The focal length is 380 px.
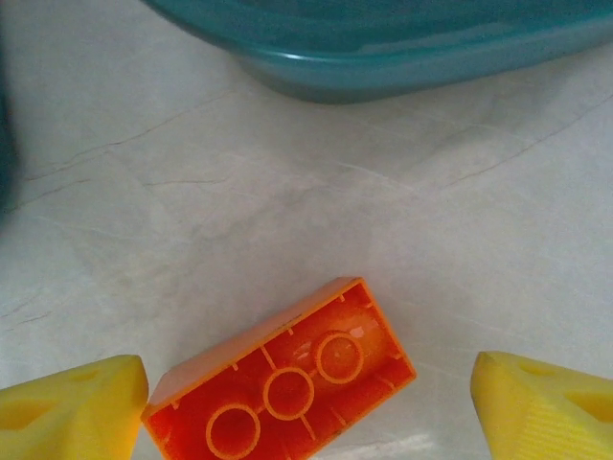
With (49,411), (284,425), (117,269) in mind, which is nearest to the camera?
(49,411)

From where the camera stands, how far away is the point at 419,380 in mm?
118

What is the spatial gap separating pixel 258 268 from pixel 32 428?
70 millimetres

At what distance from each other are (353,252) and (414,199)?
0.081 ft

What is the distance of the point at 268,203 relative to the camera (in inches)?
4.67

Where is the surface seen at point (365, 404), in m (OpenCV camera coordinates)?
(0.017, 0.046, 0.099)

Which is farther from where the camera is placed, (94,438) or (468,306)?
(468,306)

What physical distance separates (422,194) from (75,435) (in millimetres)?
104

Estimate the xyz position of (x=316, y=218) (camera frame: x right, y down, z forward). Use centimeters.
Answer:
(0.5, -0.4, 11.8)

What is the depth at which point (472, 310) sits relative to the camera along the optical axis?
0.116 meters

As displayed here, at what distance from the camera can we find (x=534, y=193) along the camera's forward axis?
114mm

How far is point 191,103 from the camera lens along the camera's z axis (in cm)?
11.9

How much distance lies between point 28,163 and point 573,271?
17.7cm

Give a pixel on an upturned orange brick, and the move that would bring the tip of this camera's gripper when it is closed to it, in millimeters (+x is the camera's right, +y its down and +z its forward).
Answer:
(283, 388), offset (-6, 6, 6)

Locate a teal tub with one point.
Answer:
(383, 49)

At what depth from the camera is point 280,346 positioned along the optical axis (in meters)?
0.102

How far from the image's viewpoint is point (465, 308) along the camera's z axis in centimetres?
11.6

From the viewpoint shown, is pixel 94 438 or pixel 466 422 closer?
pixel 94 438

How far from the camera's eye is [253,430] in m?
0.092
